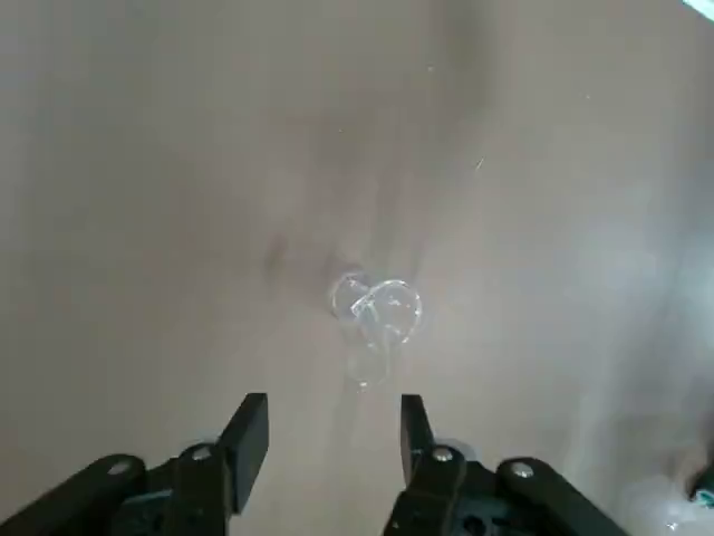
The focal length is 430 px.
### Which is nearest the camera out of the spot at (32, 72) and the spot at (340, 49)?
The spot at (32, 72).

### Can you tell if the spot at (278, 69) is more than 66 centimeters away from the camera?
No.

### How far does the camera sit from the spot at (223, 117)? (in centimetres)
28.0 centimeters.

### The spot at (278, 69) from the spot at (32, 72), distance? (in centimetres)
13.8 centimeters.

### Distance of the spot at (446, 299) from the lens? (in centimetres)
38.4 centimeters.

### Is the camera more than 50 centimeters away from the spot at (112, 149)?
No.

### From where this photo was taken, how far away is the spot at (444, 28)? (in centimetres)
33.4 centimeters.

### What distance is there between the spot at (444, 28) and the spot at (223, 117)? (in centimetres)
18.6 centimeters.

